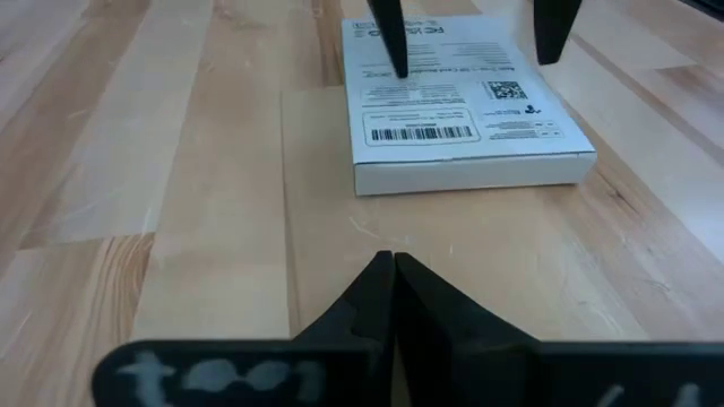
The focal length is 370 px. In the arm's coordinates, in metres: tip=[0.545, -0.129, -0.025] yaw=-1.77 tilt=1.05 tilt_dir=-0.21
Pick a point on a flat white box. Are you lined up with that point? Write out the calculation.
Flat white box: at (459, 107)
Where the gripper would land if it went straight down: (397, 279)
Error right in the picture ≈ 0.028 m
Error up in the picture ≈ 0.065 m
Picture right, in the arm's axes = (cos(yaw), sin(yaw)) = (cos(-1.77), sin(-1.77)) = (-0.198, -0.980)
Picture up, in the arm's axes = (-sin(yaw), cos(yaw)) = (0.980, -0.198)
Move = error right × picture right + error up × picture up = 0.028 × (-0.198, -0.980) + 0.065 × (0.980, -0.198) = (0.058, -0.040) m
Target = tip + move = (0.545, -0.129) + (0.058, -0.040) = (0.603, -0.169) m
Length of the move = √(0.058² + (-0.040)²) = 0.070 m
Lined up (within 0.02 m)? 0.070 ≥ 0.02, so no
